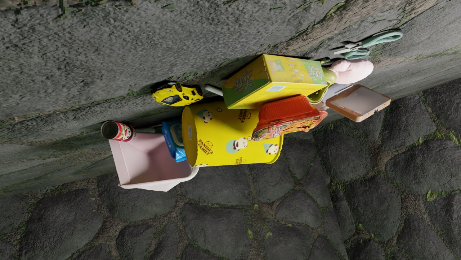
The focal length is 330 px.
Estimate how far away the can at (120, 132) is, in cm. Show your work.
Edge pixels: (100, 128), (136, 134)
Physical size ≈ 10.6 cm
Size in the image = √((136 − 100)² + (134 − 128)²) = 36 px
Distance = focal length × physical size / size in the image = 330 × 10.6 / 36 = 97.2 cm
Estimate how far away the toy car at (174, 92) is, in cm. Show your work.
Edge pixels: (154, 90), (202, 98)
Physical size ≈ 11.4 cm
Size in the image = √((202 − 154)² + (98 − 90)²) = 49 px
Distance = focal length × physical size / size in the image = 330 × 11.4 / 49 = 76.8 cm
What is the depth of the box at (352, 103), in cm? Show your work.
Edge pixels: (314, 106), (390, 99)
Physical size ≈ 25.8 cm
Size in the image = √((390 − 314)² + (106 − 99)²) = 76 px
Distance = focal length × physical size / size in the image = 330 × 25.8 / 76 = 112.0 cm
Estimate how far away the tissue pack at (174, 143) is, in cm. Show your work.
Edge pixels: (171, 120), (177, 162)
Physical size ≈ 14.1 cm
Size in the image = √((177 − 171)² + (162 − 120)²) = 42 px
Distance = focal length × physical size / size in the image = 330 × 14.1 / 42 = 110.8 cm
